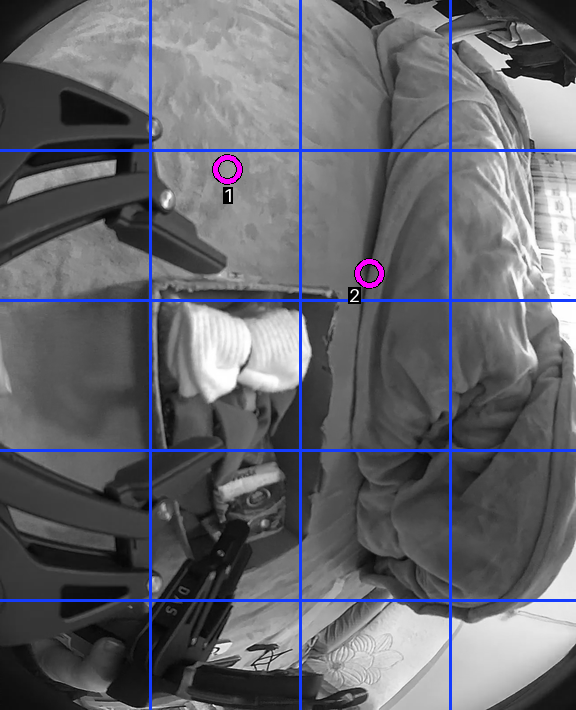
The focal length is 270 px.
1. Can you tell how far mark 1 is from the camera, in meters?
around 0.181 m
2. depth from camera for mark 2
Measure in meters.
around 0.307 m
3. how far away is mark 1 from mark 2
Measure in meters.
around 0.200 m
